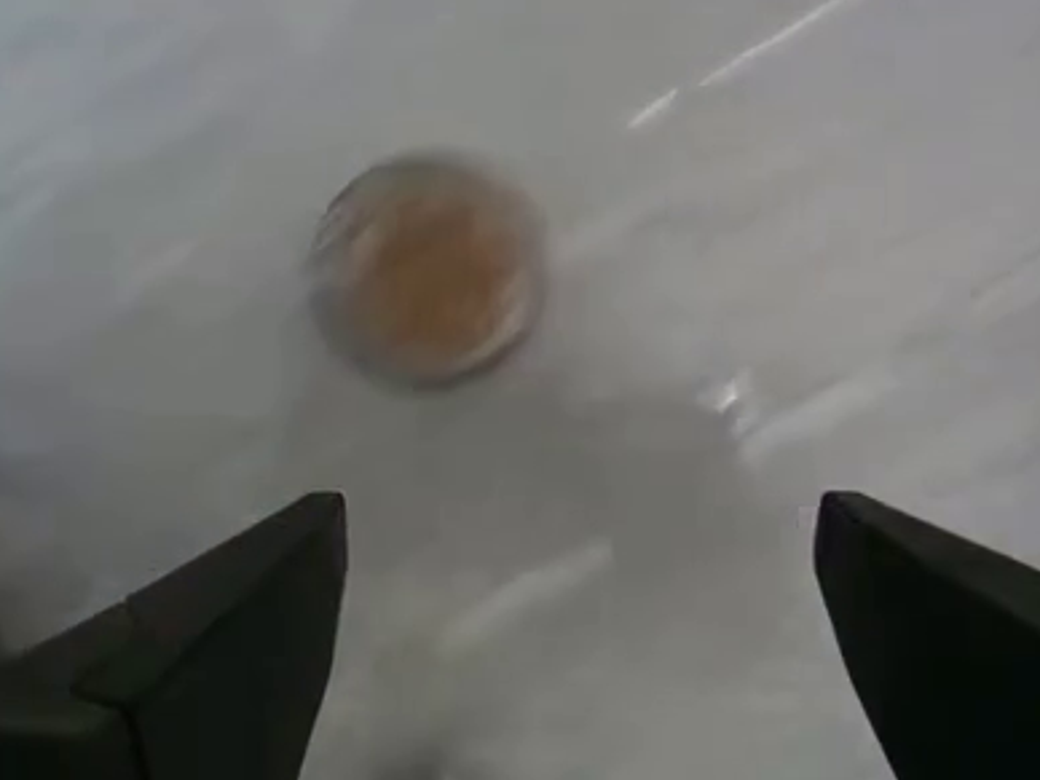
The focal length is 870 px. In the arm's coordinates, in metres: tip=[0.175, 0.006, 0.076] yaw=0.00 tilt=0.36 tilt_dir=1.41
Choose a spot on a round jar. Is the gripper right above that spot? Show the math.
Round jar: at (432, 274)
Going straight down, the gripper lands at: (530, 463)
Error right in the picture: about -0.021 m
Error up in the picture: about 0.041 m
Picture right, in the arm's axes = (cos(yaw), sin(yaw)) = (cos(0.00), sin(0.00)) = (1.000, 0.000)
Picture up, in the arm's axes = (-sin(yaw), cos(yaw)) = (0.000, 1.000)
Move = error right * picture right + error up * picture up = -0.021 * (1.000, 0.000) + 0.041 * (0.000, 1.000) = (-0.021, 0.041) m
Goal = tip + move = (0.175, 0.006) + (-0.021, 0.041) = (0.154, 0.047) m
Length of the move = sqrt((-0.021)^2 + 0.041^2) = 0.046 m
Lined up (within 0.02 m)? 0.046 >= 0.02, so no
